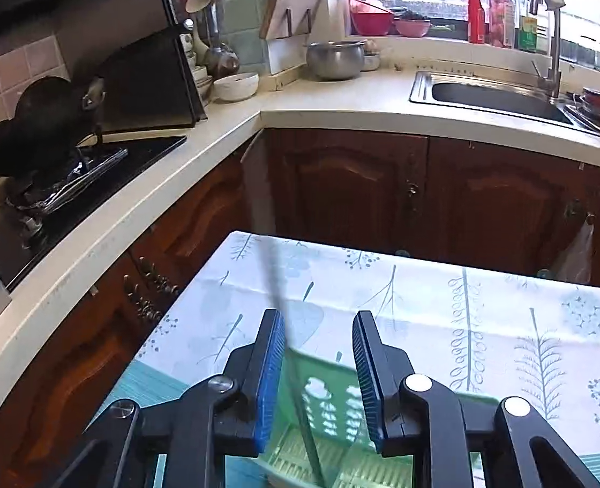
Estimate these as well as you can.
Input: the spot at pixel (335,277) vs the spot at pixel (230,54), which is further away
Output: The spot at pixel (230,54)
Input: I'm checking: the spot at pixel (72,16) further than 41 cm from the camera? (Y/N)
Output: Y
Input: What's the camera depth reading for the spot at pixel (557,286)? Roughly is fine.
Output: About 39 cm
